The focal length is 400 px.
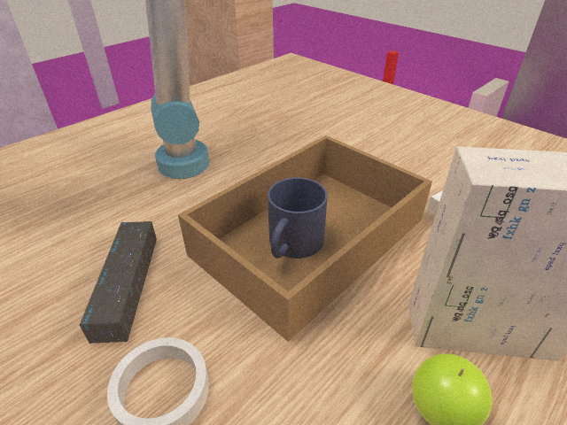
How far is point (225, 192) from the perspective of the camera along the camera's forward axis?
558mm

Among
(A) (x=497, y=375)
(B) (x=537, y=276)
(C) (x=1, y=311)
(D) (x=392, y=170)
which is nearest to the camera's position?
(B) (x=537, y=276)

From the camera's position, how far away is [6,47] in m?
2.23

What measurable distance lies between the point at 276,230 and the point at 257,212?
0.14 m

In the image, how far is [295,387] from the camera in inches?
16.41

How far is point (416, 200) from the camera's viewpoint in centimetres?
56.5

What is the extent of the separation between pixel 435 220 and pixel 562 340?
0.603 feet

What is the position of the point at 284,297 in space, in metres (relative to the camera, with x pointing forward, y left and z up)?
(0.414, -0.001, -0.089)

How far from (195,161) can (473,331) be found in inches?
19.81

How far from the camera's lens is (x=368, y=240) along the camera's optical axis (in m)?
0.50

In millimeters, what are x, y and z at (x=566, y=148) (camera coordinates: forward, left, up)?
(794, -563, 128)

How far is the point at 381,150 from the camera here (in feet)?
2.59

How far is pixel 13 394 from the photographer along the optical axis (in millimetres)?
413

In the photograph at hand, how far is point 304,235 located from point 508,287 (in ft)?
0.80

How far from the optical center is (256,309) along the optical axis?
480 millimetres

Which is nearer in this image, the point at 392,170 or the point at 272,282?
the point at 272,282

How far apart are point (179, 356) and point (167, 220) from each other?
0.25 m

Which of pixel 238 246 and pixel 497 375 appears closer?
pixel 497 375

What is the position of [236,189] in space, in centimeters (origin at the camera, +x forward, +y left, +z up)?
(56.9, 6.7, 3.3)

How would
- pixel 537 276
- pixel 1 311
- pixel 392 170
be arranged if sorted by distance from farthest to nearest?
pixel 392 170 → pixel 1 311 → pixel 537 276

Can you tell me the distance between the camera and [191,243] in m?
0.53

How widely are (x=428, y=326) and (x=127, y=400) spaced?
0.32 m
